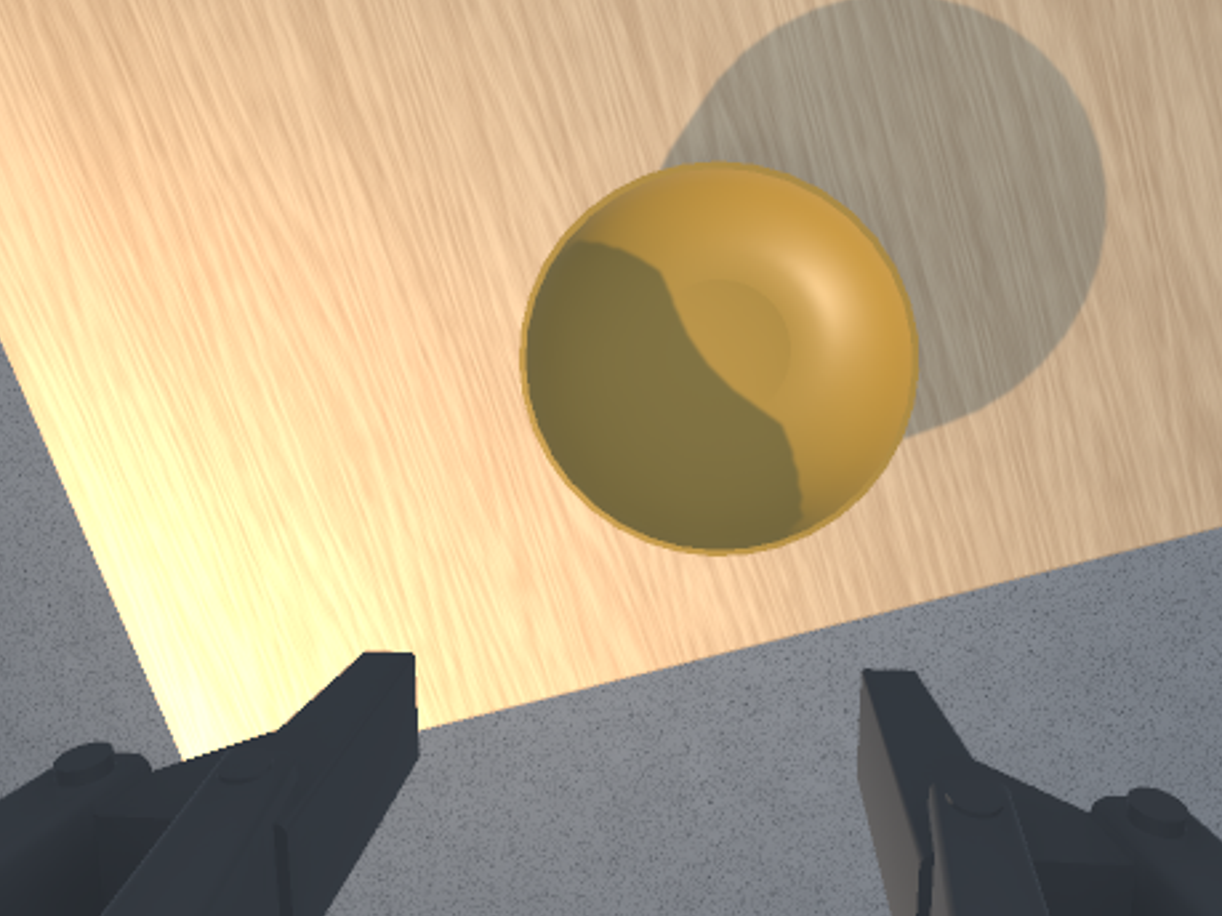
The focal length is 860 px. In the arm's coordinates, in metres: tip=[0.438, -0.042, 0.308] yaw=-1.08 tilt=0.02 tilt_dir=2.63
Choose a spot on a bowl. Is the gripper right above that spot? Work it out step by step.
Bowl: pixel (720, 358)
Spot straight below the gripper: (717, 345)
Gap right in the image ≈ 0.001 m
Gap up in the image ≈ -0.006 m
Image right, in the arm's axes = (cos(yaw), sin(yaw)) = (cos(-1.08), sin(-1.08)) = (0.471, -0.882)
Image up, in the arm's axes = (-sin(yaw), cos(yaw)) = (0.882, 0.471)
Move = gap right × image right + gap up × image up = 0.001 × (0.471, -0.882) + (-0.006) × (0.882, 0.471) = (-0.005, -0.004) m
Target = tip + move = (0.438, -0.042) + (-0.005, -0.004) = (0.433, -0.046) m
Distance to move = √((-0.005)² + (-0.004)²) = 0.006 m
Lined up (within 0.02 m)? 0.006 < 0.02, so yes
